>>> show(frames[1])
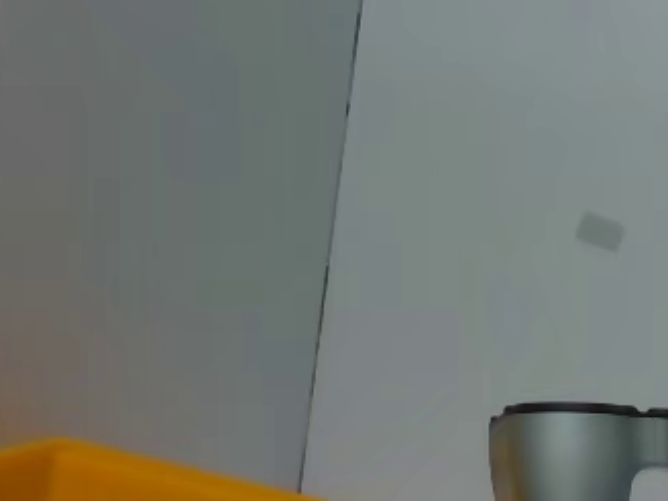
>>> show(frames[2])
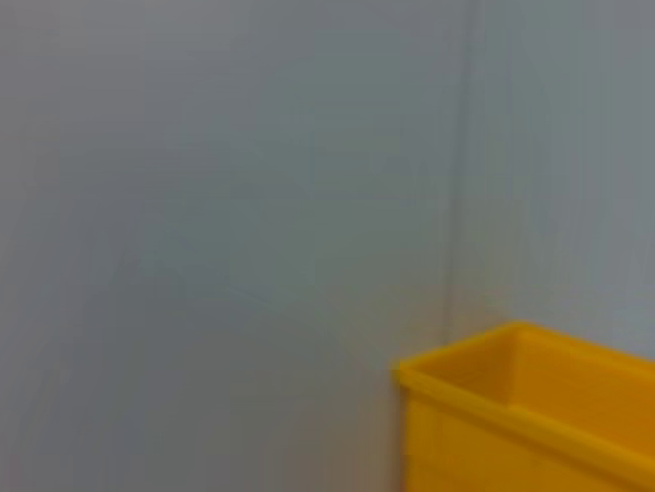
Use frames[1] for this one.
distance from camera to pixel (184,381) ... 76.9 cm
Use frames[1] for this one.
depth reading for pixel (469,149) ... 90.6 cm
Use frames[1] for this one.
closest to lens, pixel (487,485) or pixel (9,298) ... pixel (9,298)
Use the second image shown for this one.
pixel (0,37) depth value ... 27.9 cm
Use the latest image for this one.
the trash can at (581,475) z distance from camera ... 41.5 cm
